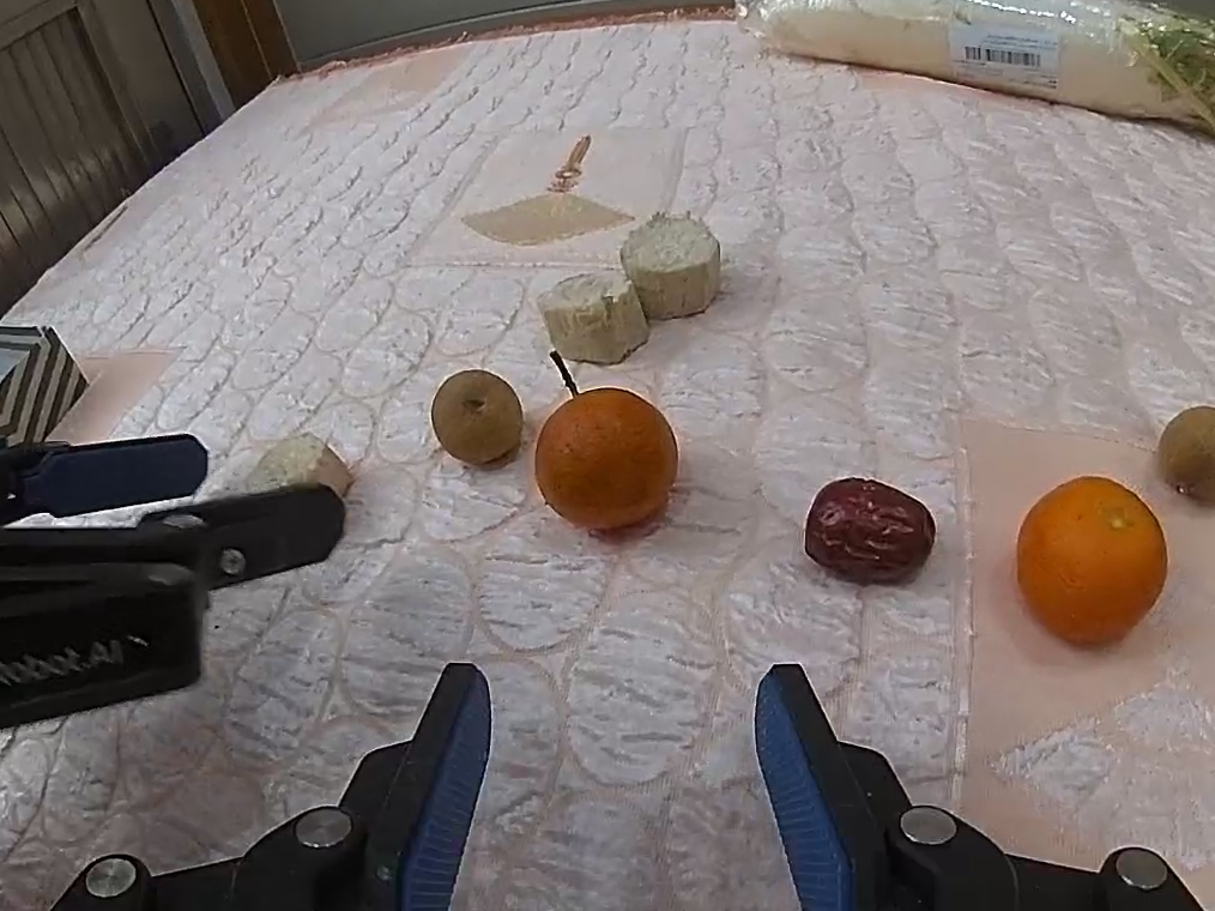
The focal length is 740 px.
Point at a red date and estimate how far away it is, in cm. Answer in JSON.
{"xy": [868, 532], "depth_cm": 15.2}
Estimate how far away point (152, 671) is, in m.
0.098
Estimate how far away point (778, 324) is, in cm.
21.9
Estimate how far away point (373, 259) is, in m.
0.289
